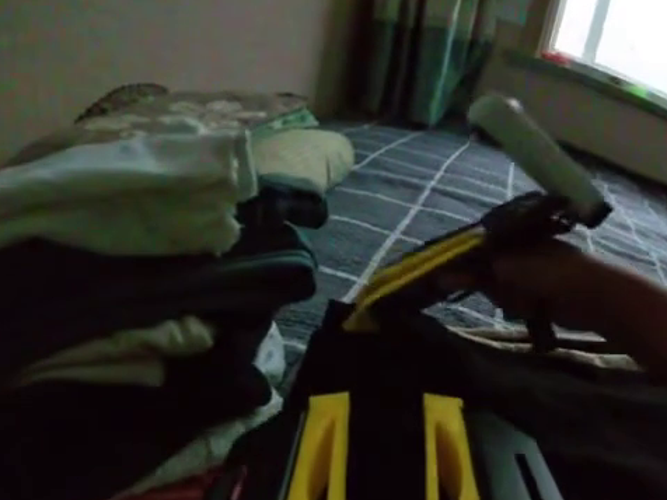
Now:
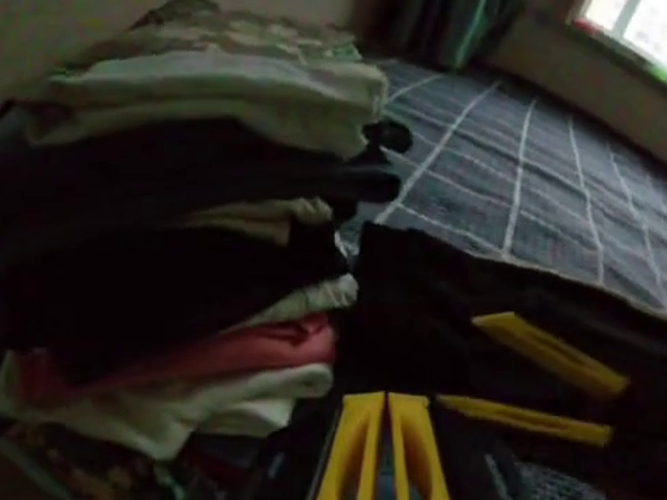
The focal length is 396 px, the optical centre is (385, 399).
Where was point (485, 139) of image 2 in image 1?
[467, 191]
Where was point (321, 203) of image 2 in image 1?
[194, 324]
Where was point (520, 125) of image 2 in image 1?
[505, 171]
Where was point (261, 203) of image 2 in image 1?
[112, 338]
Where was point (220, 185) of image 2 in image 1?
[53, 326]
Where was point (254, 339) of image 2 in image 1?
out of view
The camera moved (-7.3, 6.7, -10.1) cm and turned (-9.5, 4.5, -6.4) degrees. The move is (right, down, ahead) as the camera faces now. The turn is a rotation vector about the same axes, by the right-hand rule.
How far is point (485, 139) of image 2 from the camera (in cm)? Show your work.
In image 1: (467, 191)
Lens distortion: too large to triangulate
Depth ≈ 99.9 cm
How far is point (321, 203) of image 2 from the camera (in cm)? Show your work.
In image 1: (194, 324)
Lens distortion: too large to triangulate
Depth ≈ 30.4 cm
